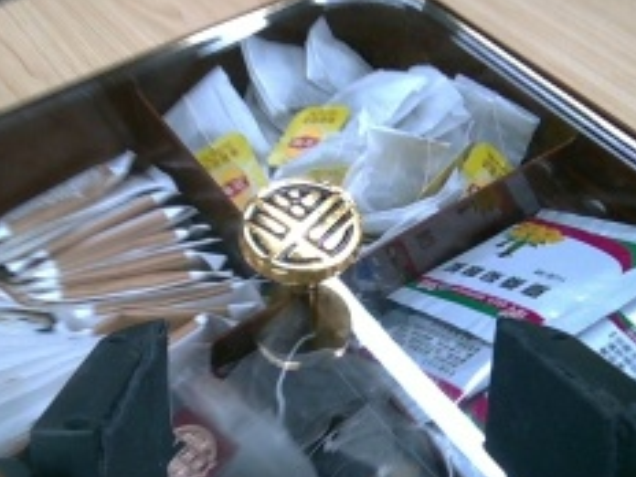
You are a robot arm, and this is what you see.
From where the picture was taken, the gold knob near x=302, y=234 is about 15.6 centimetres away.
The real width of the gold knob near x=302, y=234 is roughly 3.1 centimetres.
